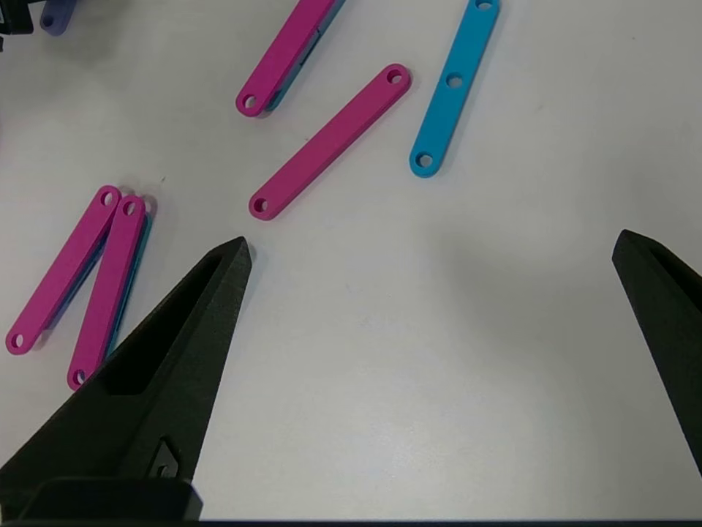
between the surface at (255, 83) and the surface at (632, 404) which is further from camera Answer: the surface at (255, 83)
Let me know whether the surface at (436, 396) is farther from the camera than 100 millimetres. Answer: yep
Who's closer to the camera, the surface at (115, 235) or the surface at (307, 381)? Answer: the surface at (307, 381)
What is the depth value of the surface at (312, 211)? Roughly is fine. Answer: 295 millimetres
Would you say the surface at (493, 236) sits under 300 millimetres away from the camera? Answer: yep
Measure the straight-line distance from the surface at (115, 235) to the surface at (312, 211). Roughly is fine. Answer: 132 millimetres
